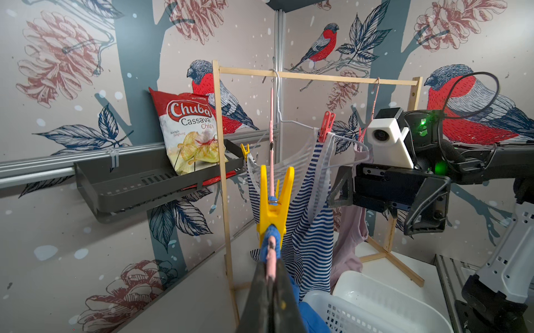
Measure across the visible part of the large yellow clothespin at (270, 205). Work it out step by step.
Actual size ~ 1.7 cm
Edges: (259, 205), (288, 207)
Size in pixels = sqrt((288 - 259)**2 + (207 - 205)**2) = 29 px
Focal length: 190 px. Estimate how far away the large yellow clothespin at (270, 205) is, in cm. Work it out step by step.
Depth = focal length * actual size / size in pixels = 190 * 1.7 / 29 = 11.1 cm
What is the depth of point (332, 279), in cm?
61.0
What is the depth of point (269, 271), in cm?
8.2
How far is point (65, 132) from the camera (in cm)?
38.7
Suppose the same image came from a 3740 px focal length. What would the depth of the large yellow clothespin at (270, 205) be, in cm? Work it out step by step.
Depth = focal length * actual size / size in pixels = 3740 * 1.7 / 29 = 219.2 cm
